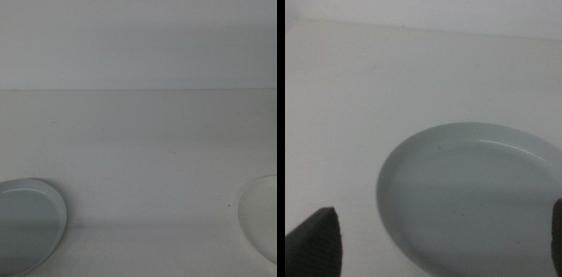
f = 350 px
camera-to-grey-blue bowl @ <488, 195> distance - 12 inches.
camera-to-point <409, 212> distance - 11 inches.
camera-to-point <550, 92> distance - 18 inches.
camera-to-point <331, 170> distance - 12 inches.
camera-to-point <370, 111> distance - 15 inches.
camera-to-point <504, 60> distance - 21 inches.
estimated depth of point <393, 32> - 23 inches.
point <347, 84> depth (from camera) - 17 inches.
